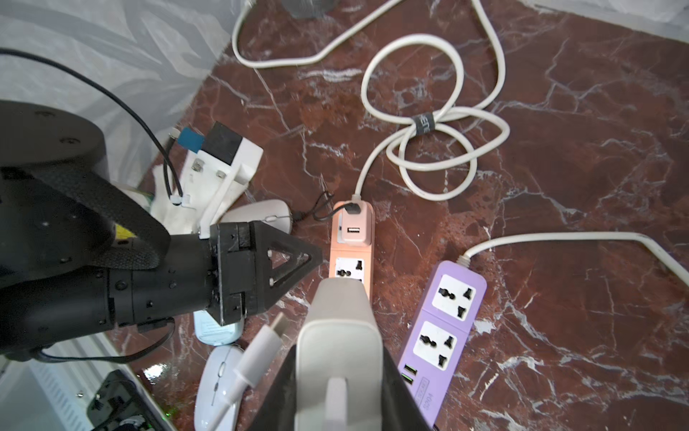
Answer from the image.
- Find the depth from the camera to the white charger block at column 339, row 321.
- About 74 mm.
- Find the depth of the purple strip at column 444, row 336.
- About 247 mm.
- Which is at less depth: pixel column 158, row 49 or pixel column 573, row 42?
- Pixel column 573, row 42.
